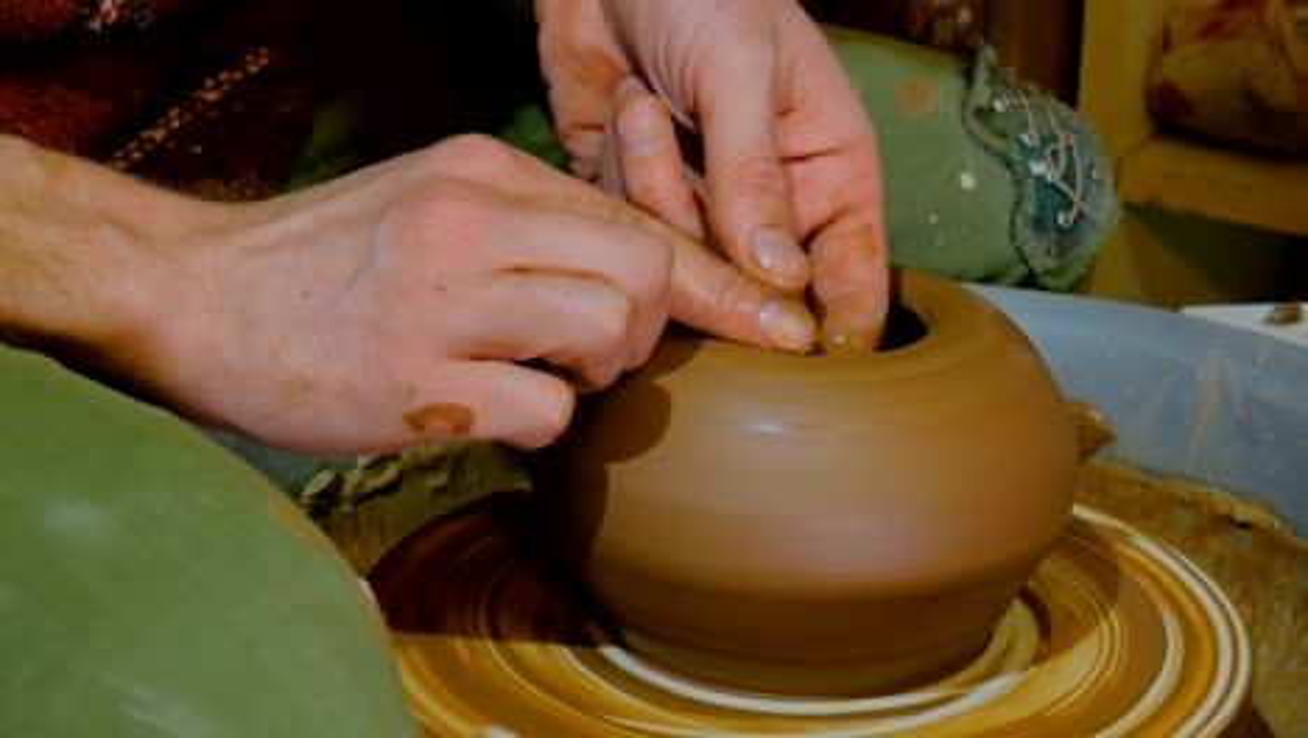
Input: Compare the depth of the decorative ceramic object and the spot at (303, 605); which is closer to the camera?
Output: The closer one is the spot at (303, 605).
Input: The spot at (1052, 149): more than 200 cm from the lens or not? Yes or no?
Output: no
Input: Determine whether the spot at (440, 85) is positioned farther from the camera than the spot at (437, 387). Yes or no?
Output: yes
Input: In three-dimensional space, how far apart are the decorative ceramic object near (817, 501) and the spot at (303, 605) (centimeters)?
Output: roughly 21.1 cm
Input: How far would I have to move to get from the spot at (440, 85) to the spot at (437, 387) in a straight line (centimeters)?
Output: Just about 39.5 cm.
